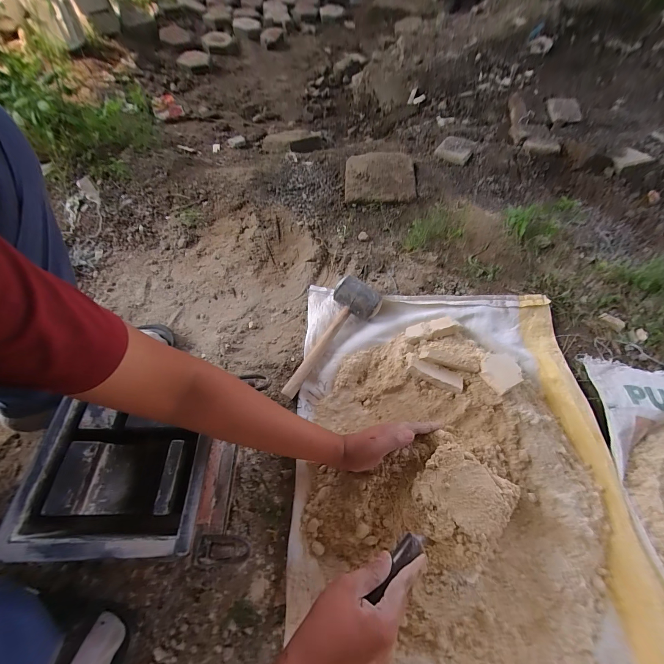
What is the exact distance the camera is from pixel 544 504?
1.443 ft

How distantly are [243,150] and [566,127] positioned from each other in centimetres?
129.1

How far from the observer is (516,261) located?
70.6 centimetres

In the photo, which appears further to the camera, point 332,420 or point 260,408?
point 332,420

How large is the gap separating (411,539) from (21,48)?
270.6cm

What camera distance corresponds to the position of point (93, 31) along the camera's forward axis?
155.4 centimetres

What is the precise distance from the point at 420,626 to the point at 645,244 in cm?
105.1

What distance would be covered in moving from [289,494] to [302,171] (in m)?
0.94

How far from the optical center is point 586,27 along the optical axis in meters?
1.37

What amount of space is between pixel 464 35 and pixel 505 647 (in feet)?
7.86

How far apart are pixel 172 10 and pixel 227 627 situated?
2.90 metres

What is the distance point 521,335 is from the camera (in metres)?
0.60

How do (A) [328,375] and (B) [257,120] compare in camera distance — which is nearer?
(A) [328,375]

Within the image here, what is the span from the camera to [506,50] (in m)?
1.32

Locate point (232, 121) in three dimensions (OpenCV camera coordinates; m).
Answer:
(-0.530, -1.117, 1.487)

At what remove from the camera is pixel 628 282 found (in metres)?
0.68

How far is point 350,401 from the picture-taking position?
1.774 ft

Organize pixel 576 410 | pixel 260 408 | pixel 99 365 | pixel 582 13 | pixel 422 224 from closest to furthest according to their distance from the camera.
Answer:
1. pixel 99 365
2. pixel 260 408
3. pixel 576 410
4. pixel 422 224
5. pixel 582 13

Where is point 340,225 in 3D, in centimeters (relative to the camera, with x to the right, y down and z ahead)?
(2.3, -29.7, 78.1)

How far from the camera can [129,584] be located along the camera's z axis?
1.377ft

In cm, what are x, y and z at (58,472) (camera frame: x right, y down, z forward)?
(-37.1, 19.1, 38.0)

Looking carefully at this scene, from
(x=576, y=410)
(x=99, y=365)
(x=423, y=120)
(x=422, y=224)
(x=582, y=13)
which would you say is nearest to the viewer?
(x=99, y=365)

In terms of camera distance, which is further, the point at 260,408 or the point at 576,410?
the point at 576,410
